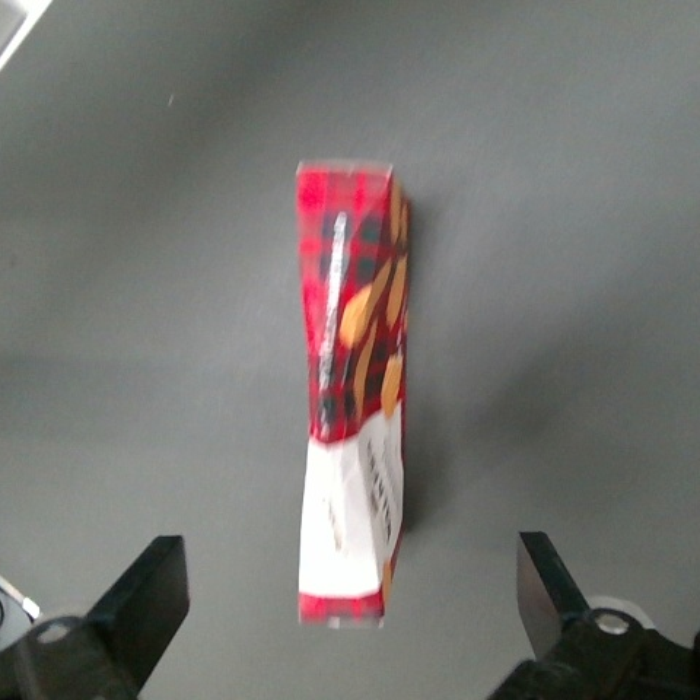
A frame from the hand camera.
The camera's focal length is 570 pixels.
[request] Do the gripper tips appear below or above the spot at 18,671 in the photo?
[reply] Above.
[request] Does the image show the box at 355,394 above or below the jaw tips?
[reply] Above.
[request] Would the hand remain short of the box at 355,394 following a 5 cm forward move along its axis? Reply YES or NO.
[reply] YES.
